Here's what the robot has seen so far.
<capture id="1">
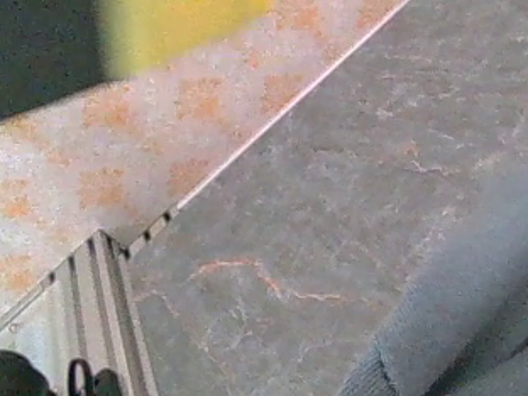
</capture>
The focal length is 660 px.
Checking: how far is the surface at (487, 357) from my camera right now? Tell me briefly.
Approximately 15.0 cm.
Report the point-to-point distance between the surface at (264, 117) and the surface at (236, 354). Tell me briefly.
Somewhere around 32.8 cm.
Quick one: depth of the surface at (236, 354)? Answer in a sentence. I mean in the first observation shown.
It's about 49.3 cm away.
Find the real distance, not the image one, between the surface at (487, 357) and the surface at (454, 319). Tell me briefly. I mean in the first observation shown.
Estimated: 1.8 cm.
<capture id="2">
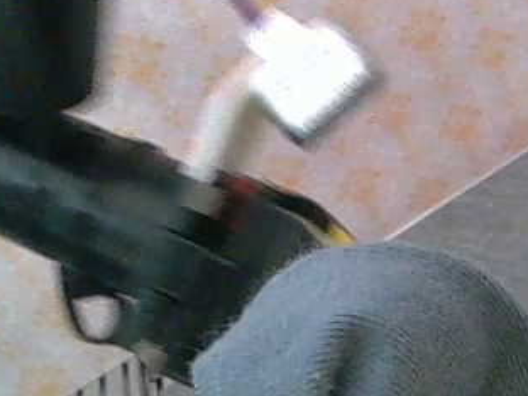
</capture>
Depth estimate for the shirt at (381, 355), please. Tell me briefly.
7.3 cm.
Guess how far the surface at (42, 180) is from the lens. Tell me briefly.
Looks like 24.4 cm.
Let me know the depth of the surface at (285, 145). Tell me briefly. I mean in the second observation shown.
Roughly 73.3 cm from the viewpoint.
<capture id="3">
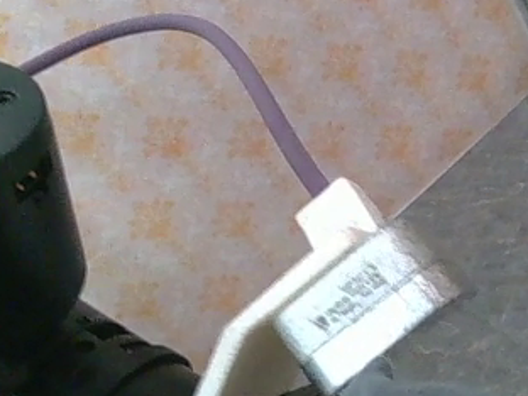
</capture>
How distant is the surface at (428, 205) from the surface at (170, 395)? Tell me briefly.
Roughly 57.9 cm.
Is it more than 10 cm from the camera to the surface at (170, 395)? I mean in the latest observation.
yes
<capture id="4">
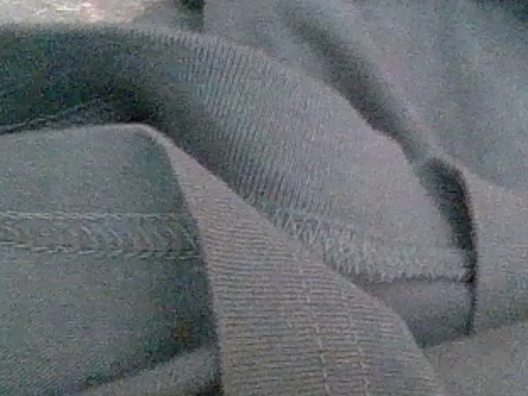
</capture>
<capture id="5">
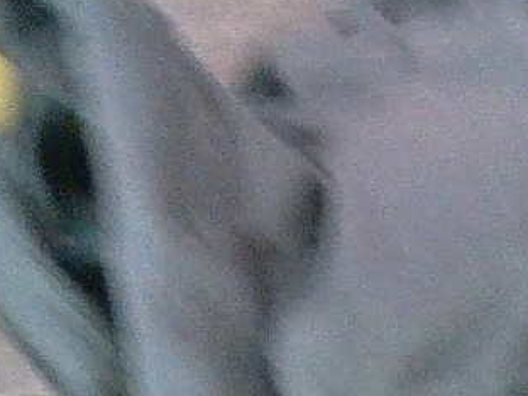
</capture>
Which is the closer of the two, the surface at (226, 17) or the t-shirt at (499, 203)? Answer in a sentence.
The t-shirt at (499, 203) is nearer.
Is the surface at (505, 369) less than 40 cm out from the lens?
yes
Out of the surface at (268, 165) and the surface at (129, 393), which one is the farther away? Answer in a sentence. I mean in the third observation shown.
The surface at (268, 165) is the more distant one.
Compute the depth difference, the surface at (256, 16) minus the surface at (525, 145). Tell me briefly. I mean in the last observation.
About 22.6 cm further away.
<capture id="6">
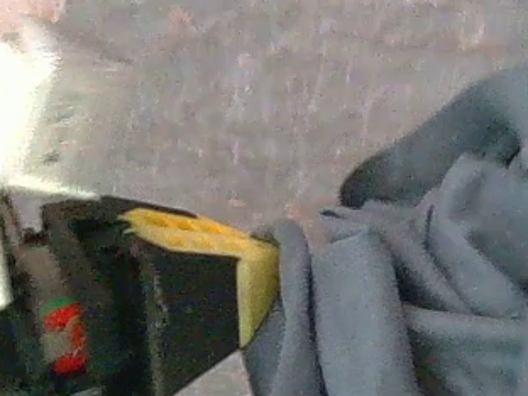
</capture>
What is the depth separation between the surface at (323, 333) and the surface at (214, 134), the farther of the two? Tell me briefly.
Close to 21.5 cm.
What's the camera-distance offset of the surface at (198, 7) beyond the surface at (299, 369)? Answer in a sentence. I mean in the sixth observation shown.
It's 25.5 cm farther away.
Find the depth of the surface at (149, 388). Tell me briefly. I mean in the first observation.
About 53.2 cm from the camera.
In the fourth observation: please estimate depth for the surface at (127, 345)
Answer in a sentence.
It's roughly 8.8 cm from the lens.
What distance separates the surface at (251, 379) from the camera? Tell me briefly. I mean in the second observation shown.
7.5 cm, roughly.
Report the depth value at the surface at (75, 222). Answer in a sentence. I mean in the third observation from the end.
The camera is 9.4 cm from the surface at (75, 222).
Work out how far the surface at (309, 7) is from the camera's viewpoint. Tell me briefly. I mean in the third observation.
About 75.0 cm.
